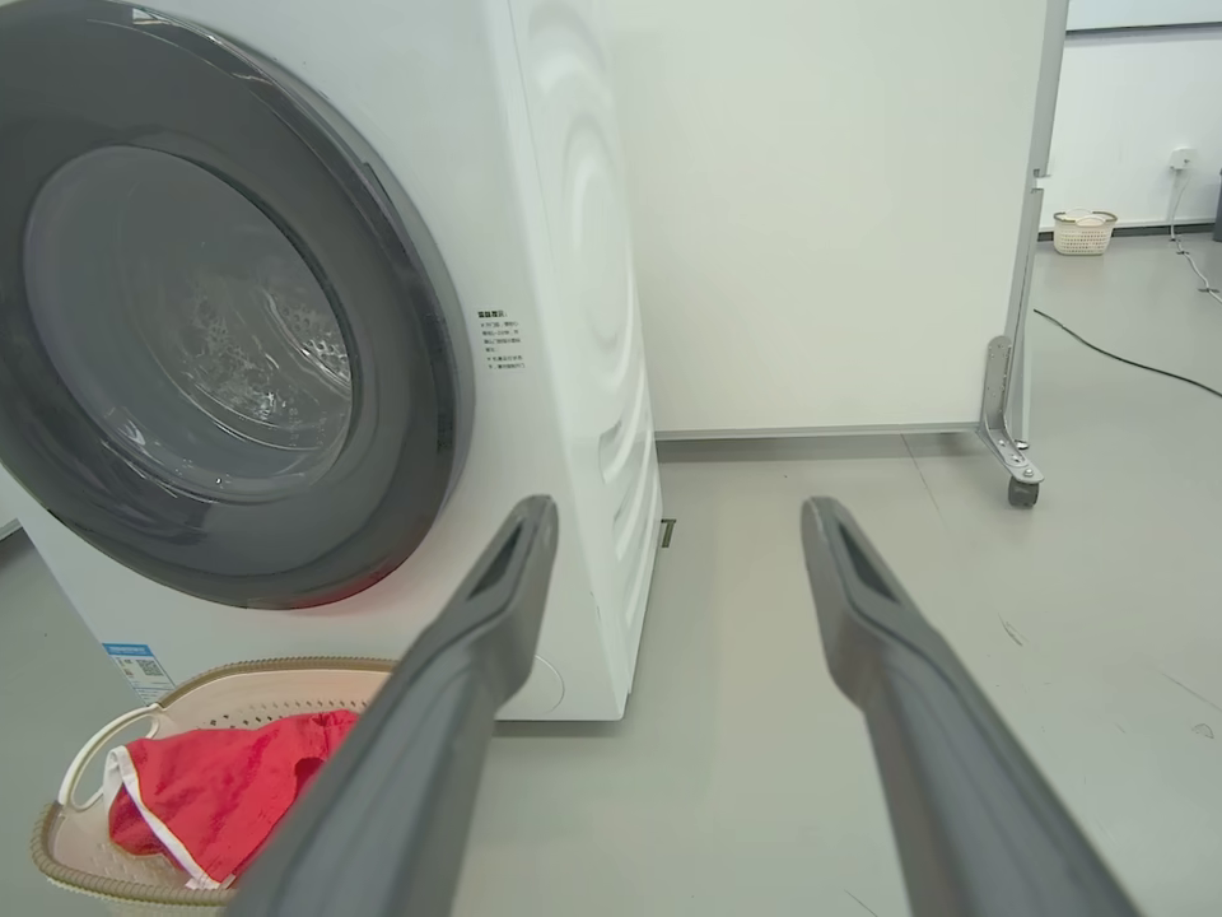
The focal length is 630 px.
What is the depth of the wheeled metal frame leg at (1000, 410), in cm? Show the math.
True span ≈ 24.9 cm
Opposite edges: (988, 356), (1022, 507)
Span in the image = √((1022 - 988)² + (507 - 356)²) = 155 px
Distance from the camera = focal length × true span / span in the image = 630 × 24.9 / 155 = 101.2 cm
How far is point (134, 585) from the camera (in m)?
0.61
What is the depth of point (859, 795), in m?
0.57
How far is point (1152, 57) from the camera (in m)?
2.36
